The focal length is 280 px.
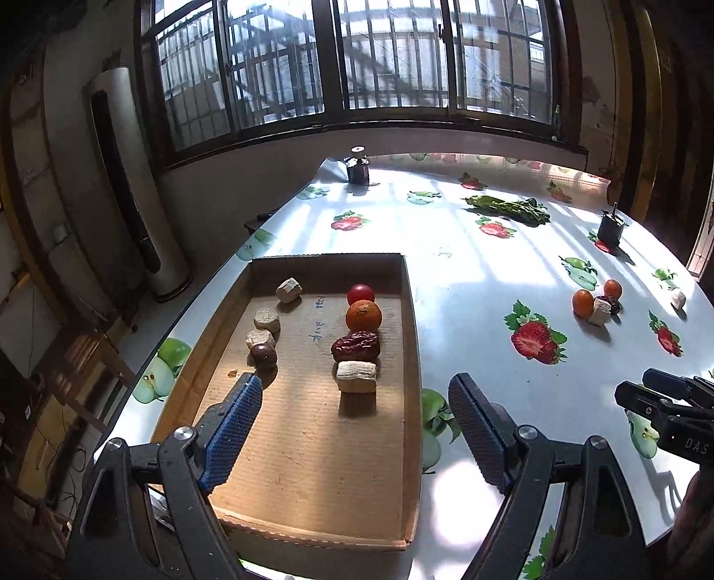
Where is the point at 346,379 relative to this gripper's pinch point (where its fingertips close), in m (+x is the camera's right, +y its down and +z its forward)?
(-0.007, 0.028, 0.081)

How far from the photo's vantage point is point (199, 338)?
0.804 feet

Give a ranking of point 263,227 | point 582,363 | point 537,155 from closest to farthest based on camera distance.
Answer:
point 582,363 < point 263,227 < point 537,155

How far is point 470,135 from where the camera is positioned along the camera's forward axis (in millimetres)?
1069

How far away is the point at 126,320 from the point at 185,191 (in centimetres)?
103.2

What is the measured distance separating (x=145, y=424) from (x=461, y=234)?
509mm

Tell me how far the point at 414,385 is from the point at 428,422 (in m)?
0.036

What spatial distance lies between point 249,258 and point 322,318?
0.184m

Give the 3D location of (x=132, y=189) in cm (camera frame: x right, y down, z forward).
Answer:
(-137.6, -68.3, 116.8)

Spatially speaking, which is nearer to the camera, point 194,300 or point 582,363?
point 582,363

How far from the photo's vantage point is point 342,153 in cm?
125.9

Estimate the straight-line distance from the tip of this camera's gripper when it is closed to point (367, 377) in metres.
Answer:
0.087

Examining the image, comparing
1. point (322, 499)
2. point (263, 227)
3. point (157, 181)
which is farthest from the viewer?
point (157, 181)

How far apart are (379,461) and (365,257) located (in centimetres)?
23.0

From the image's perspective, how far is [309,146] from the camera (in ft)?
4.110

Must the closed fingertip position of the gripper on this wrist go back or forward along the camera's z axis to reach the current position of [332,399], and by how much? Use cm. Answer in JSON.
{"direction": "forward", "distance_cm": 9.3}

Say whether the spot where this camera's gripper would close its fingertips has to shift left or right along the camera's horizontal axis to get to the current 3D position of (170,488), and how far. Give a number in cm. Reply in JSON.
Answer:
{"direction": "left", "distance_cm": 4.7}

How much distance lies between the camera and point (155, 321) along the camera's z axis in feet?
5.023

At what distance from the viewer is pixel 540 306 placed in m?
0.283

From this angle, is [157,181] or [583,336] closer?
[583,336]

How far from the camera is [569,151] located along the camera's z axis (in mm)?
941

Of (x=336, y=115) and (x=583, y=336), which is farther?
(x=336, y=115)

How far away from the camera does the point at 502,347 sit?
24.8 centimetres

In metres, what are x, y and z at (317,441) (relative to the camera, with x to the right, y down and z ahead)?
(-0.030, 0.112, 0.195)

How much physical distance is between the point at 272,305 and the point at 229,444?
0.861 feet

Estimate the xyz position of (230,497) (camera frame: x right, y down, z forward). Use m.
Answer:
(-0.098, 0.154, 0.157)

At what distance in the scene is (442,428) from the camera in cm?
19.6
